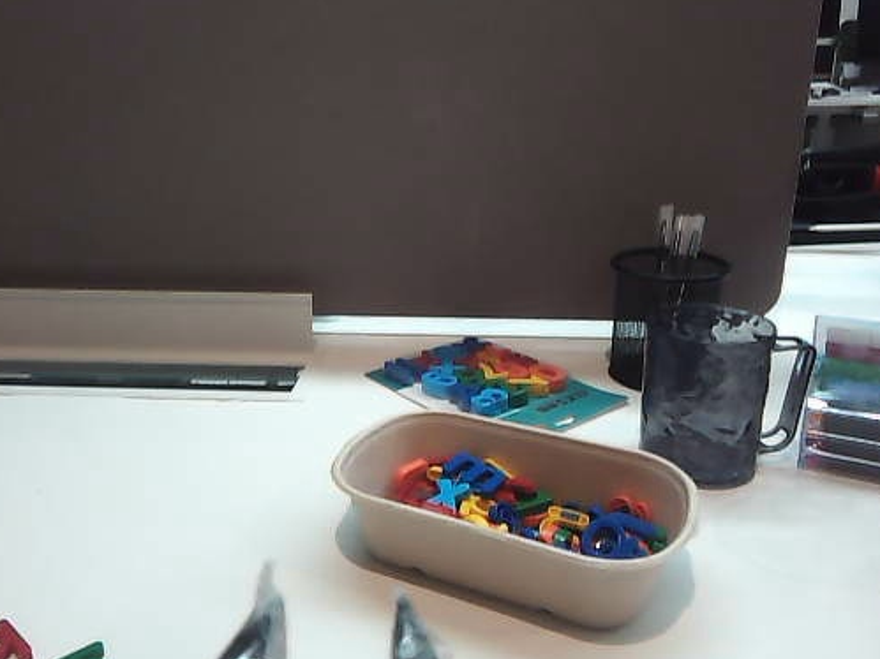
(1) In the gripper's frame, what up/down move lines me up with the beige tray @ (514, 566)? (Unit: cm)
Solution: The gripper's vertical error to the beige tray @ (514, 566), expressed in its own frame, is 22.4 centimetres down.
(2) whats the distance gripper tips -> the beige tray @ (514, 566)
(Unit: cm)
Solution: The beige tray @ (514, 566) is located 30.2 centimetres from the end effector's fingertips.
